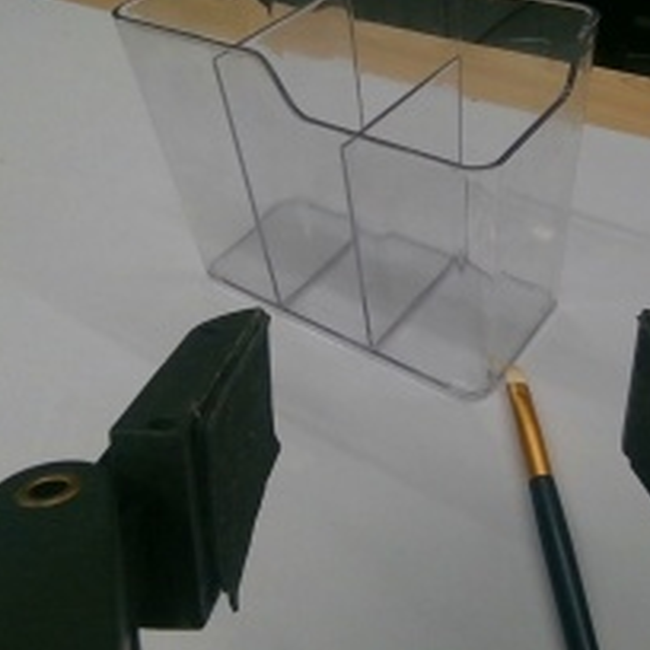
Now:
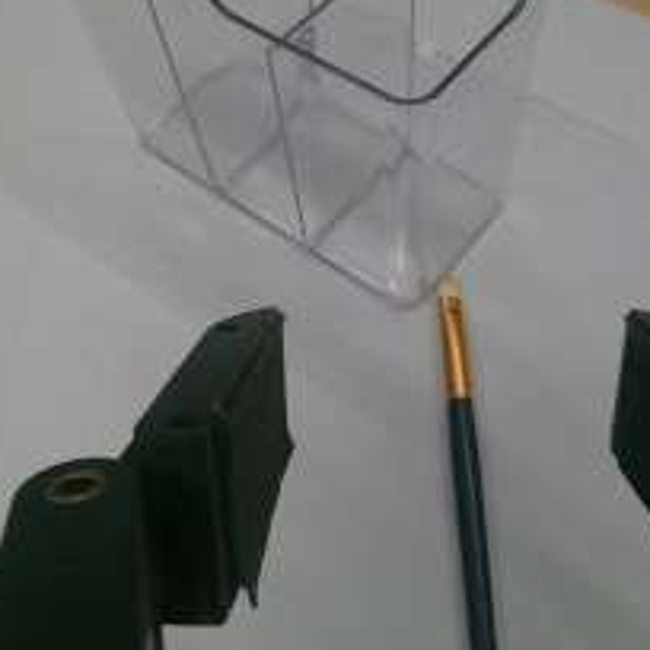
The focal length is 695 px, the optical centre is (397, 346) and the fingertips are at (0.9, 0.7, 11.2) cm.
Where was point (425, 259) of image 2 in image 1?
[489, 351]
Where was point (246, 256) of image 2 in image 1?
[311, 363]
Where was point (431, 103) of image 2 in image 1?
[497, 169]
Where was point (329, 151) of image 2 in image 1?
[389, 269]
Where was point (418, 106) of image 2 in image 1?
[485, 171]
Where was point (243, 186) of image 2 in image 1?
[306, 301]
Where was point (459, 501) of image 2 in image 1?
[554, 580]
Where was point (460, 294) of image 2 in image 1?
[527, 381]
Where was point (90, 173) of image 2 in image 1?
[160, 304]
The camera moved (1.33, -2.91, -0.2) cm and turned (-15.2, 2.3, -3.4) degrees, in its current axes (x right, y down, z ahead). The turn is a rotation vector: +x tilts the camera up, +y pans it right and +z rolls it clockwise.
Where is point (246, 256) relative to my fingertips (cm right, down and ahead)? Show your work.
In image 1: (311, 363)
Lens distortion: small
Corrected for the turn = (311, 363) rotated by (15.2, -2.3, 3.4) degrees = (284, 169)
Disparity in y = 169 − 256 = -87 px
Pixels from centre = 169 − 346 = -177 px
Depth = (focal length × move down − pixels from centre × move ahead) / disparity = (695 × (-2.91) − (-177) × (-0.2)) / (-87) = (-2022.45 − 35.4) / (-87) = -2057.85 / (-87) = 23.7 cm
Right of the camera = (x − centre x) × depth / focal length = (246 − 397) × 23.7 / 695 = -5.1 cm
Down from the camera = (y − centre y) × depth / focal length = (256 − 346) × 23.7 / 695 = -3.1 cm
Offset = (right, down, depth) − fingertips = (-5.1, -3.1, 23.7) − (0.9, 0.7, 11.2) = (-6.0, -3.8, 12.5) cm
Between the fingers? no
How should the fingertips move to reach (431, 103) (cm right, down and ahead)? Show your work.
In image 1: (497, 169)
Lens distortion: small
Corrected for the turn = (497, 169) rotated by (15.2, -2.3, 3.4) degrees = (495, -39)
Disparity in y = -39 − 103 = -142 px
Pixels from centre = -39 − 346 = -385 px
Depth = (focal length × move down − pixels from centre × move ahead) / disparity = (695 × (-2.91) − (-385) × (-0.2)) / (-142) = (-2022.45 − 77) / (-142) = -2099.45 / (-142) = 14.8 cm
Right of the camera = (x − centre x) × depth / focal length = (431 − 397) × 14.8 / 695 = 0.7 cm
Down from the camera = (y − centre y) × depth / focal length = (103 − 346) × 14.8 / 695 = -5.2 cm
Offset = (right, down, depth) − fingertips = (0.7, -5.2, 14.8) − (0.9, 0.7, 11.2) = (-0.2, -5.9, 3.6) cm
Between the fingers? no
